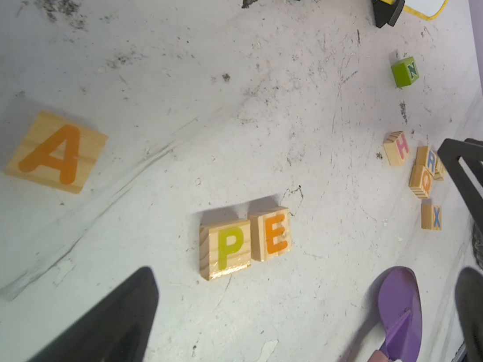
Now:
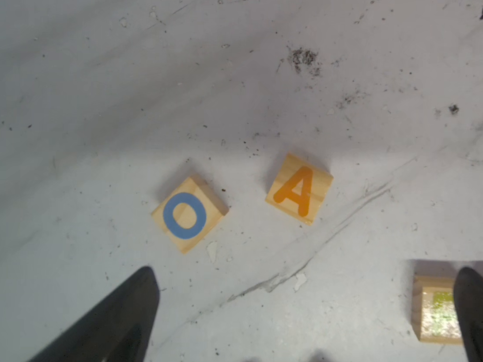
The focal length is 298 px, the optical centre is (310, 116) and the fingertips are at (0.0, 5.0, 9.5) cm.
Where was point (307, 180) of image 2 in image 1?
[72, 141]
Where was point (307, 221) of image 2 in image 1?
[74, 189]
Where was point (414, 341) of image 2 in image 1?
[204, 287]
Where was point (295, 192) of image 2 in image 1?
[54, 156]
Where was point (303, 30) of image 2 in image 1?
out of view
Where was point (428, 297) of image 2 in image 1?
[214, 238]
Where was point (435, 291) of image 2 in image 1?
[220, 229]
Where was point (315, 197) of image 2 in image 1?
[84, 159]
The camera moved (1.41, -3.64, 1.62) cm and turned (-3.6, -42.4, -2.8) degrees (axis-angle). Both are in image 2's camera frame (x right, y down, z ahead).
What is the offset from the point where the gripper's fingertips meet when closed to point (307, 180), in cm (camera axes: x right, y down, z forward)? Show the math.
In image 1: (72, 141)
Lens distortion: small
Without the rotation = (72, 141) rotated by (3.6, 42.4, 2.8) degrees = (330, 114)
Parallax in y = 114 - 180 = -66 px
Pixels from centre = 114 - 116 = -2 px
Depth = (focal length * move down - pixels from centre * move ahead) / parallax = (298 * (-3.64) - (-2) * 1.62) / (-66) = (-1084.72 - (-3.24)) / (-66) = -1081.48 / (-66) = 16.4 cm
Right of the camera ~ -0.2 cm
Down from the camera ~ 3.3 cm
From the fingertips = (right, down, depth) - fingertips = (-0.2, 3.3, 16.4) - (0.0, 5.0, 9.5) = (-0.2, -1.7, 6.9) cm
Is that point where the fingertips would close? no
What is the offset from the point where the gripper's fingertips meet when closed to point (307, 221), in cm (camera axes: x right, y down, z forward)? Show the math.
In image 1: (74, 189)
Lens distortion: small
Without the rotation = (74, 189) rotated by (3.6, 42.4, 2.8) degrees = (330, 151)
Parallax in y = 151 - 221 = -70 px
Pixels from centre = 151 - 116 = 35 px
Depth = (focal length * move down - pixels from centre * move ahead) / parallax = (298 * (-3.64) - 35 * 1.62) / (-70) = (-1084.72 - 56.7) / (-70) = -1141.42 / (-70) = 16.3 cm
Right of the camera ~ -0.1 cm
Down from the camera ~ 5.4 cm
From the fingertips = (right, down, depth) - fingertips = (-0.1, 5.4, 16.3) - (0.0, 5.0, 9.5) = (-0.1, 0.4, 6.8) cm
Is that point where the fingertips would close? no
